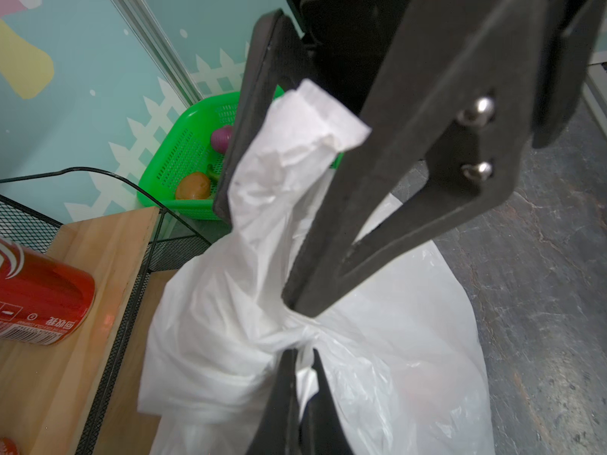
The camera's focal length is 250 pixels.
Tell me which of the basket at (x=175, y=157) and point (x=557, y=212) sits nearer to the lens.
point (x=557, y=212)
Camera distance of the eggplant at (x=220, y=137)? Answer in centimeters.
51.0
Report the point-to-point distance between the eggplant at (x=220, y=137) and the basket at (x=175, y=157). Answer in centimeters.
9.8
depth of point (x=38, y=284)
Answer in centimeters.
20.2
